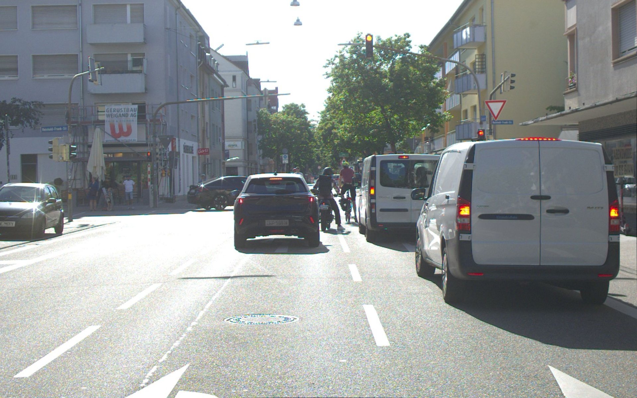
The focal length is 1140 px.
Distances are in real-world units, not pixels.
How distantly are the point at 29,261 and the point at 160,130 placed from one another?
148ft

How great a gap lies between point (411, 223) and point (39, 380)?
1674cm

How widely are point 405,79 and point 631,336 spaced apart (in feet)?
208

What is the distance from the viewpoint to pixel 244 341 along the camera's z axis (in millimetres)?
10123

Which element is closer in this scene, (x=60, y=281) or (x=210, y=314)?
(x=210, y=314)

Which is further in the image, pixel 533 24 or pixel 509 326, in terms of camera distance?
pixel 533 24

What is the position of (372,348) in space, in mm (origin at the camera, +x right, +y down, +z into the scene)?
(477, 1313, 9758)

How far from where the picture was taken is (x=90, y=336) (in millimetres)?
10709

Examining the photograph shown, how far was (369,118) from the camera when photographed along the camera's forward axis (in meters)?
77.5

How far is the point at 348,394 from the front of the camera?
25.3 ft

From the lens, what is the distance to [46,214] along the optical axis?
2965 centimetres

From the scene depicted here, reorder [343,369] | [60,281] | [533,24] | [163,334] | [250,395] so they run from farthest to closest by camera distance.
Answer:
1. [533,24]
2. [60,281]
3. [163,334]
4. [343,369]
5. [250,395]

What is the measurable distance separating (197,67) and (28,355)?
6739 cm

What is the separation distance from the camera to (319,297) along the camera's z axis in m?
13.9

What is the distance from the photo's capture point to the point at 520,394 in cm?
775

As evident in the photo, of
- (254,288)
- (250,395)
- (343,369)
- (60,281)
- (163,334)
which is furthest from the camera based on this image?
(60,281)

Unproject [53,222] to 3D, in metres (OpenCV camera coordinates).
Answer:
(-6.95, 0.71, 30.12)

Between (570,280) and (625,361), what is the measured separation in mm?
2847

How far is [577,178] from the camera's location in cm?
1216

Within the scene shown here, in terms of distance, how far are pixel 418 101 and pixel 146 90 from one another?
19.5 metres

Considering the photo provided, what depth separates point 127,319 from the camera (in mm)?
12002

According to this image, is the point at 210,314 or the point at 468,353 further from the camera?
the point at 210,314

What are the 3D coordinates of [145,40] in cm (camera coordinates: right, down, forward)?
(-962, -868, 6413)
